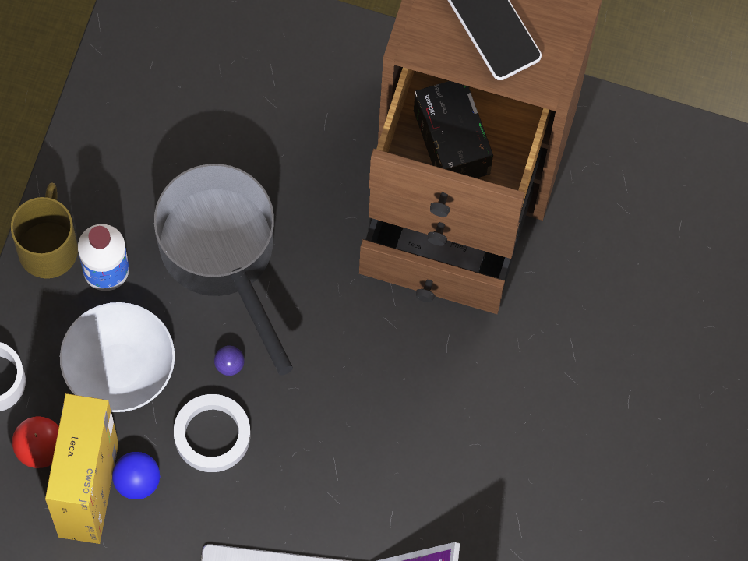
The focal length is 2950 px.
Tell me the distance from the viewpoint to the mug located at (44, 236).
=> 4.26 meters.
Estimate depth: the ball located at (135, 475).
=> 4.09 meters.
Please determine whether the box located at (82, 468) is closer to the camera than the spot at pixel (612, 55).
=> Yes.
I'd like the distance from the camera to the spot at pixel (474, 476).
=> 4.17 meters.
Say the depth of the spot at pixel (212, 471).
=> 4.16 meters.
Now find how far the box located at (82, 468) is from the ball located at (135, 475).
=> 0.18 meters.
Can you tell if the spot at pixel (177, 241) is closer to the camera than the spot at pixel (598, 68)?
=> Yes.
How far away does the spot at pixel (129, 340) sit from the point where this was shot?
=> 4.22 meters.
